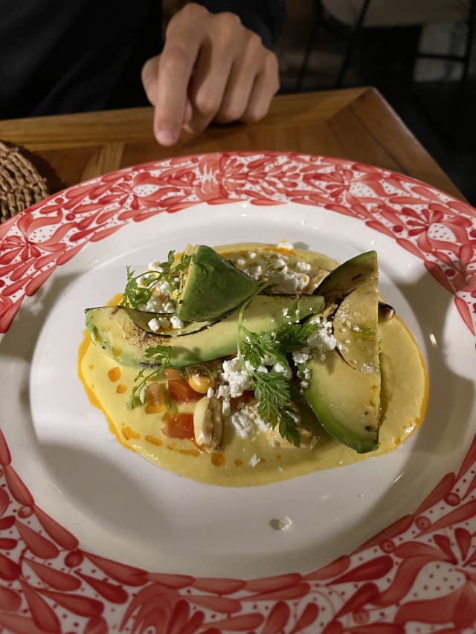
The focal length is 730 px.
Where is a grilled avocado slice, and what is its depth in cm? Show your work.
Location: (190, 344)
Edge pixels: (92, 342), (320, 311)
Span in pixels = sqrt((320 - 92)^2 + (342 - 311)^2) = 230 px
Actual span: about 9.0 cm
Distance = focal length * actual span / span in pixels = 730 * 9.0 / 230 = 28.6 cm
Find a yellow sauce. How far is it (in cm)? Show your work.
Location: (242, 451)
Edge pixels: (111, 430), (423, 409)
Span in pixels = sqrt((423 - 111)^2 + (430 - 409)^2) = 313 px
Actual span: about 11.8 cm
Distance = focal length * actual span / span in pixels = 730 * 11.8 / 313 = 27.5 cm
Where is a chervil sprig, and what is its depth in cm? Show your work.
Location: (274, 380)
Edge pixels: (247, 302), (284, 438)
Span in pixels = sqrt((284 - 247)^2 + (438 - 302)^2) = 141 px
Actual span: about 5.2 cm
Distance = focal length * actual span / span in pixels = 730 * 5.2 / 141 = 26.9 cm
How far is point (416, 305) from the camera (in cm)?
31.0
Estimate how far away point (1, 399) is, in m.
0.282
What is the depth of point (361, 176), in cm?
35.9
